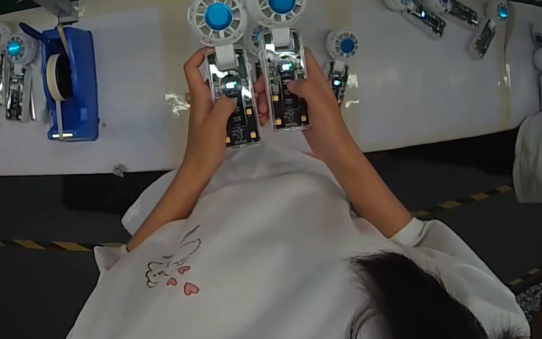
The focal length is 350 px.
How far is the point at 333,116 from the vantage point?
353 millimetres

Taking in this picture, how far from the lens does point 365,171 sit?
38.8cm

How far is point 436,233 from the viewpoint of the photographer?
1.286 ft

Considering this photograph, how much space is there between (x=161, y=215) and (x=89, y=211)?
1.088 metres

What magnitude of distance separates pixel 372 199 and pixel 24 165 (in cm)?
61.9

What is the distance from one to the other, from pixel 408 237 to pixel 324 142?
175mm

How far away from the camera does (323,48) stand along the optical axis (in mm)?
618

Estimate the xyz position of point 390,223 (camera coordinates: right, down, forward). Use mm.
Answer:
(148, 68, 413)

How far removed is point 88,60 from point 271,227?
17.97 inches

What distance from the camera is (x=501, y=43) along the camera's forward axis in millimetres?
701

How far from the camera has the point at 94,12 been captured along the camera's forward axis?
54.0 centimetres

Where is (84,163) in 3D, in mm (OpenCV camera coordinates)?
(-347, -3, 596)

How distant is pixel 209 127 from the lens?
342 millimetres

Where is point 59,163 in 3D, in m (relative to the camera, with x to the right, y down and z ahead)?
(-0.394, -0.001, 0.577)

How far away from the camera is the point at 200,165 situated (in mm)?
355

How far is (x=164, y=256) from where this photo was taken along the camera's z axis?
32.9 centimetres
